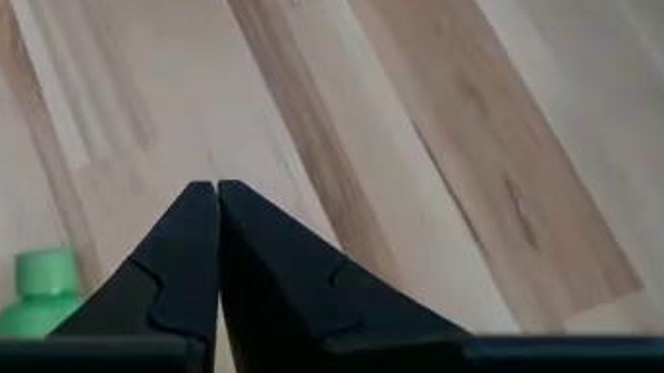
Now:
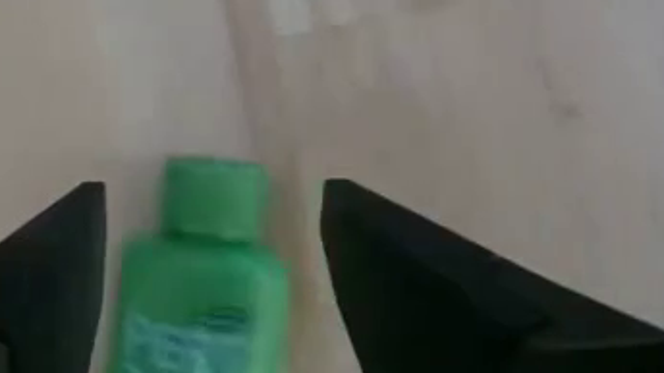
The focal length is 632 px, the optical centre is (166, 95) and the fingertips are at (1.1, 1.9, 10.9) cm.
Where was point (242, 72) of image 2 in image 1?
[54, 194]
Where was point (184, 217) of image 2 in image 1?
[30, 287]
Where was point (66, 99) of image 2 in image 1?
out of view
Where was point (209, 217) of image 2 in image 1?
[44, 283]
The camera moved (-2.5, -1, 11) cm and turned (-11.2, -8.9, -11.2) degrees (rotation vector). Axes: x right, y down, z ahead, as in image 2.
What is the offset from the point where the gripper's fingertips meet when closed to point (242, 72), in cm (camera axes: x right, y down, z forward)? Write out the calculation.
In image 1: (54, 194)
Lens distortion: small
With the camera's turn undone = (54, 194) rotated by (11.2, 8.9, 11.2) degrees = (149, 56)
Parallax in x = 149 - 242 = -93 px
Pixels from centre = 149 - 166 = -17 px
Depth = (focal length * move right - pixels from centre * move ahead) / parallax = (632 * (-2.5) - (-17) * 11) / (-93) = (-1580 - (-187)) / (-93) = -1393 / (-93) = 15.0 cm
Right of the camera = (x - centre x) * depth / focal length = (242 - 166) * 15.0 / 632 = 1.8 cm
Down from the camera = (y - centre y) * depth / focal length = (72 - 95) * 15.0 / 632 = -0.5 cm
Offset = (right, down, depth) - fingertips = (1.8, -0.5, 15.0) - (1.1, 1.9, 10.9) = (0.7, -2.4, 4.1) cm
Between the fingers? no
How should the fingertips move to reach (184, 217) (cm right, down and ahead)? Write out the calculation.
In image 1: (30, 287)
Lens distortion: small
With the camera's turn undone = (30, 287) rotated by (11.2, 8.9, 11.2) degrees = (112, 137)
Parallax in y = 137 - 217 = -80 px
Pixels from centre = 137 - 95 = 42 px
Depth = (focal length * move down - pixels from centre * move ahead) / parallax = (632 * (-1) - 42 * 11) / (-80) = (-632 - 462) / (-80) = -1094 / (-80) = 13.7 cm
Right of the camera = (x - centre x) * depth / focal length = (184 - 166) * 13.7 / 632 = 0.4 cm
Down from the camera = (y - centre y) * depth / focal length = (217 - 95) * 13.7 / 632 = 2.6 cm
Offset = (right, down, depth) - fingertips = (0.4, 2.6, 13.7) - (1.1, 1.9, 10.9) = (-0.7, 0.7, 2.8) cm
Between the fingers? no
